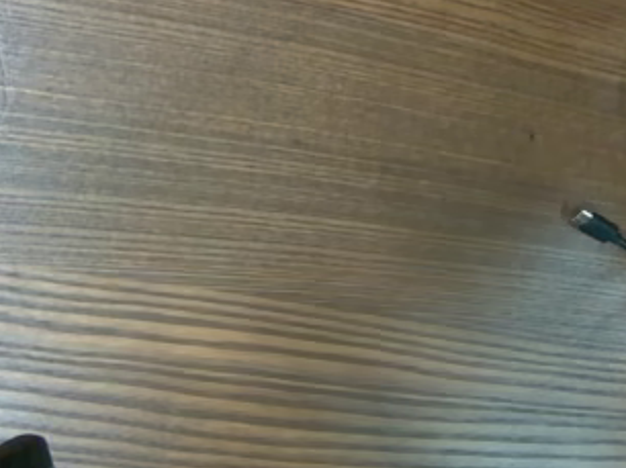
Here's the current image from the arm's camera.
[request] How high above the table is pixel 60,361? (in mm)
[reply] 0
